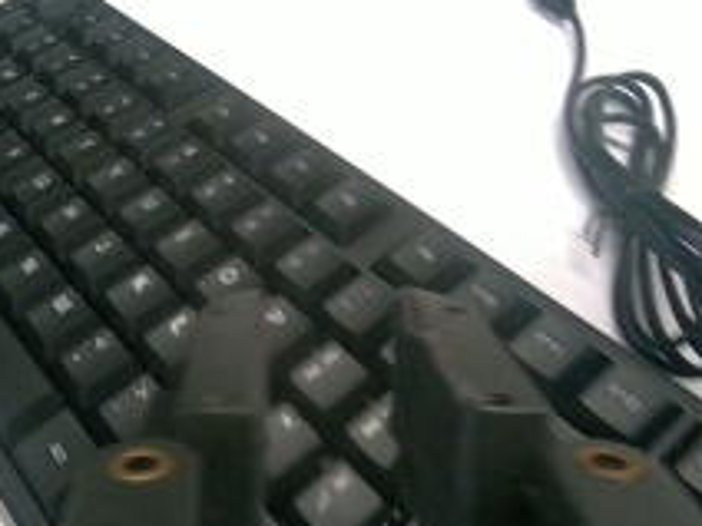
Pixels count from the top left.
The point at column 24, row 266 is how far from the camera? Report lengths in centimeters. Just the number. 18.9
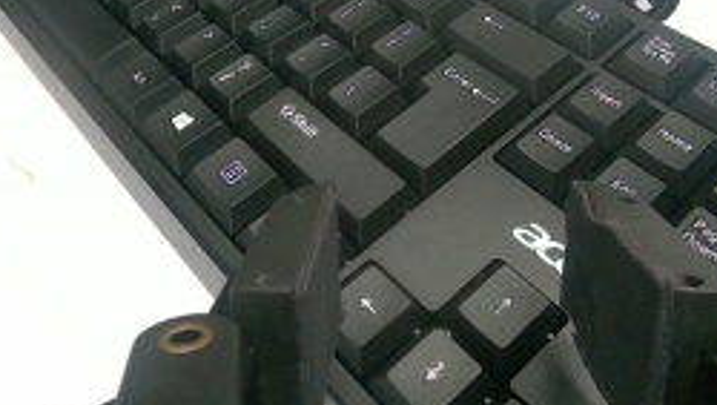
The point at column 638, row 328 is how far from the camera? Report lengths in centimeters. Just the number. 7.3
